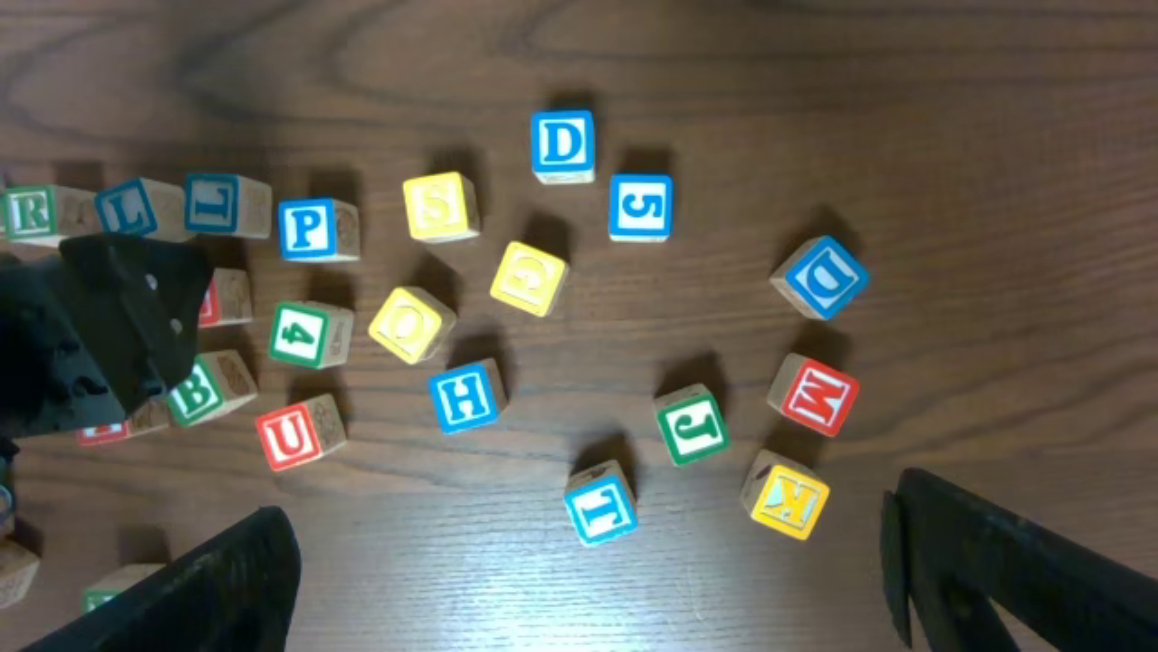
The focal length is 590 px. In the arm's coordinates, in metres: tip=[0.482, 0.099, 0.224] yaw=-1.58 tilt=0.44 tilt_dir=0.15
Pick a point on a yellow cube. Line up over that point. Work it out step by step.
Yellow cube: at (532, 272)
Where the gripper would land: (606, 389)
Error right in the image ≈ -0.037 m
Error up in the image ≈ 0.062 m
Image right, in the arm's axes = (cos(yaw), sin(yaw)) = (cos(-1.58), sin(-1.58)) = (-0.009, -1.000)
Image up, in the arm's axes = (-sin(yaw), cos(yaw)) = (1.000, -0.009)
Move = error right * image right + error up * image up = -0.037 * (-0.009, -1.000) + 0.062 * (1.000, -0.009) = (0.062, 0.036) m
Target = tip + move = (0.482, 0.099) + (0.062, 0.036) = (0.544, 0.135) m
Distance to move = sqrt(0.062^2 + 0.036^2) = 0.072 m
Lined up already (within 0.02 m)? 0.072 >= 0.02, so no
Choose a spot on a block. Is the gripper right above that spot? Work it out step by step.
Block: at (818, 279)
Where the gripper would land: (606, 389)
Error right in the image ≈ 0.102 m
Error up in the image ≈ 0.058 m
Image right, in the arm's axes = (cos(yaw), sin(yaw)) = (cos(-1.58), sin(-1.58)) = (-0.009, -1.000)
Image up, in the arm's axes = (-sin(yaw), cos(yaw)) = (1.000, -0.009)
Move = error right * image right + error up * image up = 0.102 * (-0.009, -1.000) + 0.058 * (1.000, -0.009) = (0.057, -0.103) m
Target = tip + move = (0.482, 0.099) + (0.057, -0.103) = (0.539, -0.004) m
Distance to move = sqrt(0.057^2 + (-0.103)^2) = 0.118 m
Lined up (within 0.02 m)? 0.118 >= 0.02, so no
